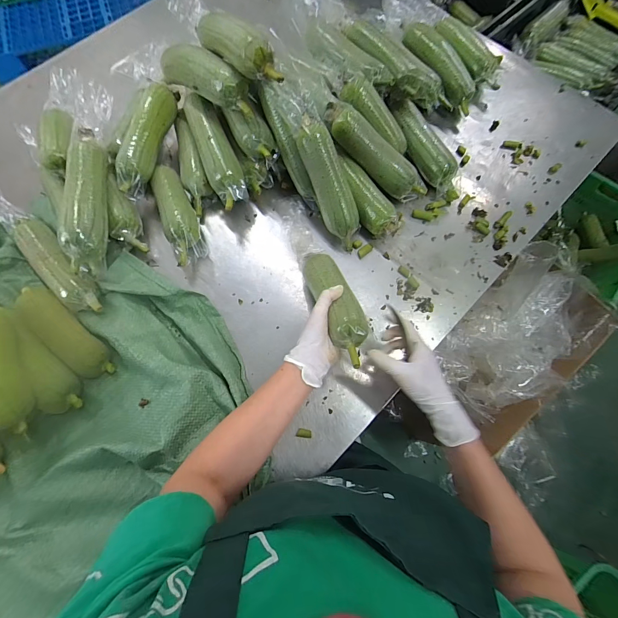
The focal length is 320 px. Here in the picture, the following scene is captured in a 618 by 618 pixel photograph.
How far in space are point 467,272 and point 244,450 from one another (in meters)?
0.488

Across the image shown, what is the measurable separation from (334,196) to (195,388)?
38.9 centimetres

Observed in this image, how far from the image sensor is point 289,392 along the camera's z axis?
421 millimetres

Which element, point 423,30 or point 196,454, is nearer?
point 196,454

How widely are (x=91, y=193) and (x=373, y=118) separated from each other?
0.511 meters

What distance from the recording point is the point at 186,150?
62.8 cm

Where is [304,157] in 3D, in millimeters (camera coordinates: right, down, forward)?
(-7, -258, 549)

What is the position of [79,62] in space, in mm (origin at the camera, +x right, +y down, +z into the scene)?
(-566, -606, 794)

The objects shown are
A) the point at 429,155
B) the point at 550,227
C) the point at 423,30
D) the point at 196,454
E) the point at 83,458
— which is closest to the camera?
the point at 196,454

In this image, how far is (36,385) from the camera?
474 mm

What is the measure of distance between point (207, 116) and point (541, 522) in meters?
1.579

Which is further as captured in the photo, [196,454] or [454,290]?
[454,290]

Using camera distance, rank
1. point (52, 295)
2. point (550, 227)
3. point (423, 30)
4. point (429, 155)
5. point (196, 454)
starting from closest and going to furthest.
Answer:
1. point (196, 454)
2. point (52, 295)
3. point (429, 155)
4. point (423, 30)
5. point (550, 227)

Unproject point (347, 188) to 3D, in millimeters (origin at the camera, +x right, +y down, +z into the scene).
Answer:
(67, -210, 565)

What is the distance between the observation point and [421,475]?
3.829 ft

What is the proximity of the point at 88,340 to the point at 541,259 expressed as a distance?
0.785m

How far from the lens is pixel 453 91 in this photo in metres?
0.679

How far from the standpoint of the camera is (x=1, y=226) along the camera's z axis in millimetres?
591

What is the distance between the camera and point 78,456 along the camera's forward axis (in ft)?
1.530

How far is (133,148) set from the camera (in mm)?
599

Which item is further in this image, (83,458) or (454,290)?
(454,290)

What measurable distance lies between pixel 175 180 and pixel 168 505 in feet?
1.783

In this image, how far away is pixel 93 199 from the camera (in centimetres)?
54.3
